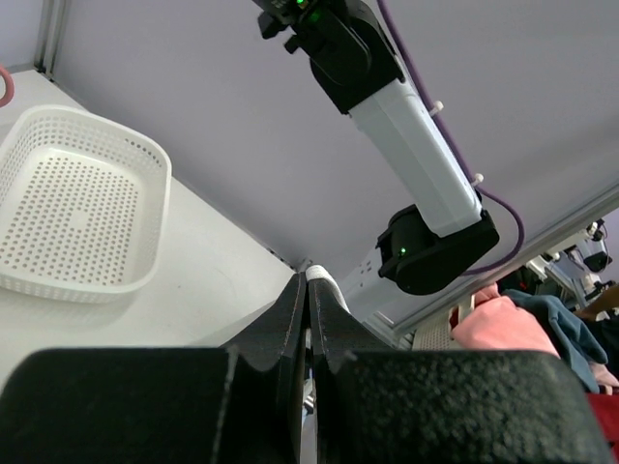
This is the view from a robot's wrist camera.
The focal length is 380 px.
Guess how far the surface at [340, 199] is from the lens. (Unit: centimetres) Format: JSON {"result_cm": 81}
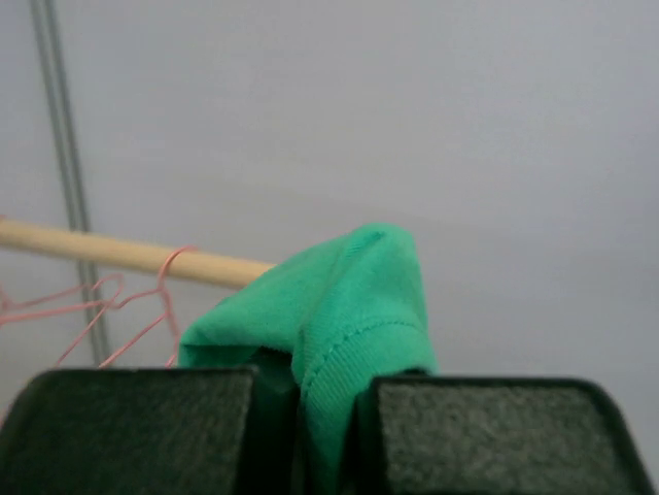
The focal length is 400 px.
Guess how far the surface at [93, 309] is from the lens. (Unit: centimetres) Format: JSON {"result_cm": 87}
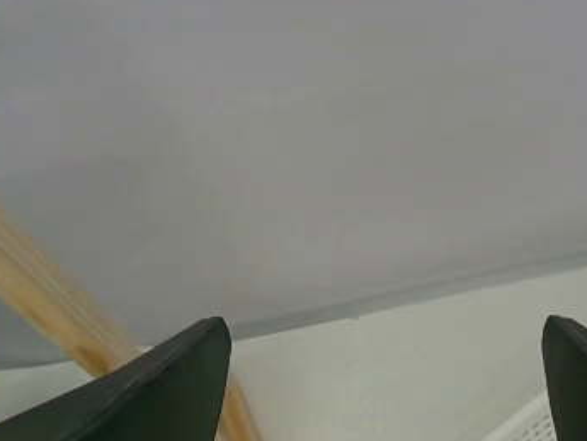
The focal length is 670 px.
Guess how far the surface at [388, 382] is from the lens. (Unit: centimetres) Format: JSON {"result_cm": 67}
